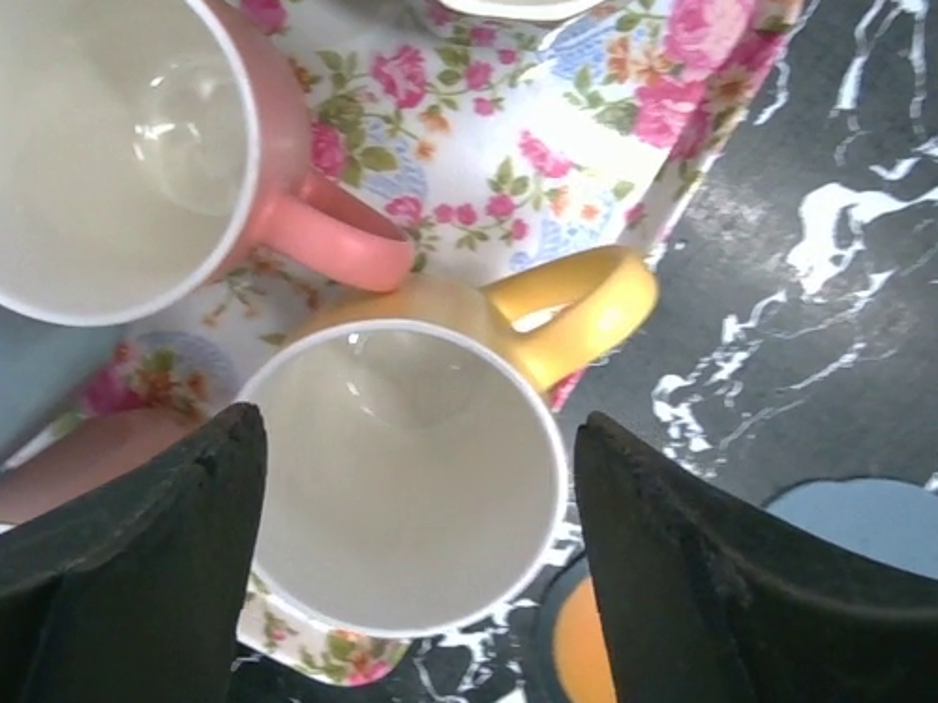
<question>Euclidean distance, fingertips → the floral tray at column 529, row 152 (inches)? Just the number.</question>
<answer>5.7</answer>
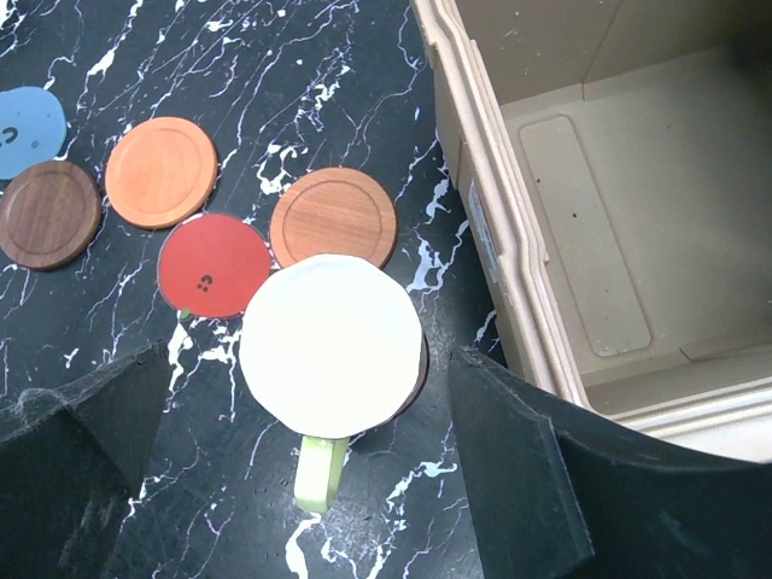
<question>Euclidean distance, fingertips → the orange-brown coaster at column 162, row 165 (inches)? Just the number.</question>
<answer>11.8</answer>
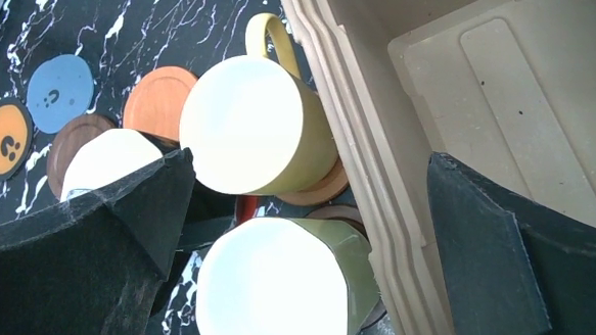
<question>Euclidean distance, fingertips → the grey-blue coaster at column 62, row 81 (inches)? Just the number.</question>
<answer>16.3</answer>
